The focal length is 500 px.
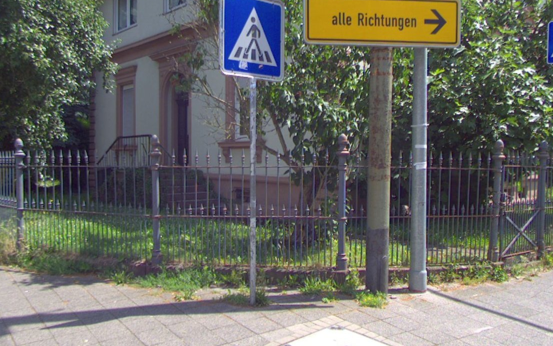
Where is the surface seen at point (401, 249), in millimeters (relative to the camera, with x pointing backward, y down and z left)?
(-7090, 1030, -1719)

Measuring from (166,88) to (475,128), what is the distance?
8962 mm

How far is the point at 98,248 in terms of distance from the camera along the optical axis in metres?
6.23

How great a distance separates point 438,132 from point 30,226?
777 cm

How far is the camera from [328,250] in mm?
6963

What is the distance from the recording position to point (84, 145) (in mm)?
18934

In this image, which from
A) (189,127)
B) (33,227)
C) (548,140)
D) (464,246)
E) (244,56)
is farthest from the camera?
(189,127)

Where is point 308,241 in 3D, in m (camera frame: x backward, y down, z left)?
(-7.36, 0.97, -0.45)

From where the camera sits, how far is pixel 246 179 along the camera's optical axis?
12.0m

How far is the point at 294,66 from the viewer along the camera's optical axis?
7539 mm

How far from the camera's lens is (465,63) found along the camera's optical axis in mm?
10324

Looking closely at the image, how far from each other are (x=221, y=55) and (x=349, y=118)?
10.3 ft

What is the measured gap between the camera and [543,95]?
29.0 ft

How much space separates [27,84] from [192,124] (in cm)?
534

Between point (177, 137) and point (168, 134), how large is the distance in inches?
11.4

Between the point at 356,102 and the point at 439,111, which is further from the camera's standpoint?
the point at 439,111

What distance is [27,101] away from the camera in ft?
28.9

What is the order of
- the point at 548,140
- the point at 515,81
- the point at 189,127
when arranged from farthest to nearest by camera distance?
the point at 189,127 > the point at 515,81 > the point at 548,140

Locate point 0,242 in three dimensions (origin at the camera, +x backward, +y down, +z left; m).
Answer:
(-6.52, 0.91, 3.79)

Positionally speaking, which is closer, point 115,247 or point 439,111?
point 115,247

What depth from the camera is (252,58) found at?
492 cm

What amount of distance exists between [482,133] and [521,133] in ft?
5.56

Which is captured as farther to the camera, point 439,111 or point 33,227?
point 439,111
